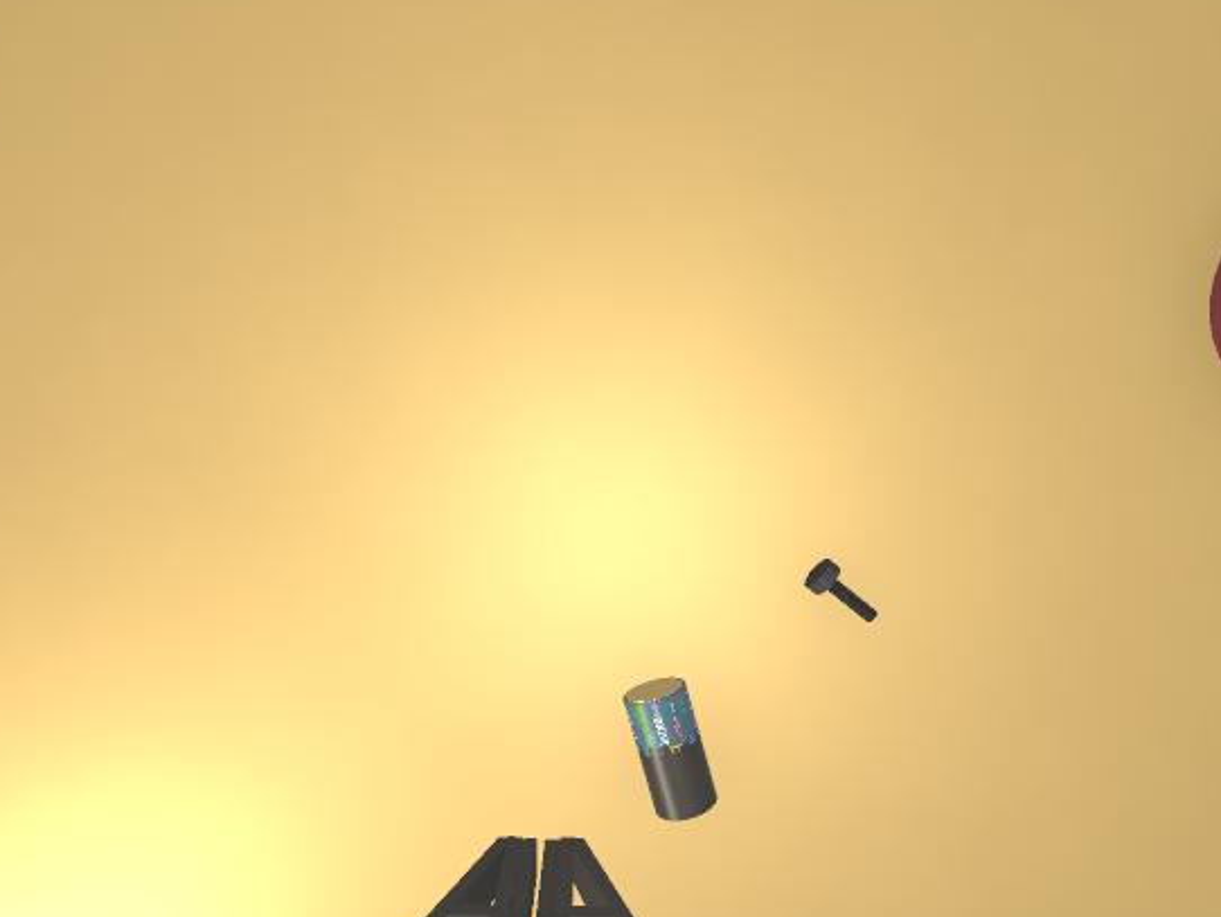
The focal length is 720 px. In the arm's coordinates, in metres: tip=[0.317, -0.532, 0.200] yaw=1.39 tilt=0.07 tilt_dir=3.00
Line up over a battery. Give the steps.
Battery: at (670, 749)
Spot straight below the gripper: (577, 595)
Error right in the image: about 0.038 m
Error up in the image: about -0.055 m
Image right, in the arm's axes = (cos(yaw), sin(yaw)) = (cos(1.39), sin(1.39)) = (0.180, 0.984)
Image up, in the arm's axes = (-sin(yaw), cos(yaw)) = (-0.984, 0.180)
Move = error right * image right + error up * image up = 0.038 * (0.180, 0.984) + (-0.055) * (-0.984, 0.180) = (0.061, 0.027) m
Target = tip + move = (0.317, -0.532) + (0.061, 0.027) = (0.378, -0.505) m
Distance to move = sqrt(0.061^2 + 0.027^2) = 0.067 m
Lined up before the move (within 0.02 m)? 0.067 >= 0.02, so no
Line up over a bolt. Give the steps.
Bolt: at (841, 591)
Spot straight below the gripper: (577, 595)
Error right in the image: about 0.106 m
Error up in the image: about 0.005 m
Image right, in the arm's axes = (cos(yaw), sin(yaw)) = (cos(1.39), sin(1.39)) = (0.180, 0.984)
Image up, in the arm's axes = (-sin(yaw), cos(yaw)) = (-0.984, 0.180)
Move = error right * image right + error up * image up = 0.106 * (0.180, 0.984) + 0.005 * (-0.984, 0.180) = (0.014, 0.105) m
Target = tip + move = (0.317, -0.532) + (0.014, 0.105) = (0.331, -0.427) m
Distance to move = sqrt(0.014^2 + 0.105^2) = 0.106 m
Lined up before the move (within 0.02 m)? 0.106 >= 0.02, so no
